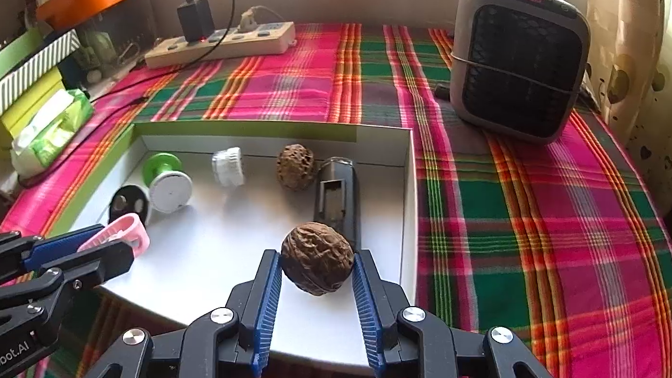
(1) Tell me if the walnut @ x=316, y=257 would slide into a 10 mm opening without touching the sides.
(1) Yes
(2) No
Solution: 2
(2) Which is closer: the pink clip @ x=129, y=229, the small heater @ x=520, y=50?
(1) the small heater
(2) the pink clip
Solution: 2
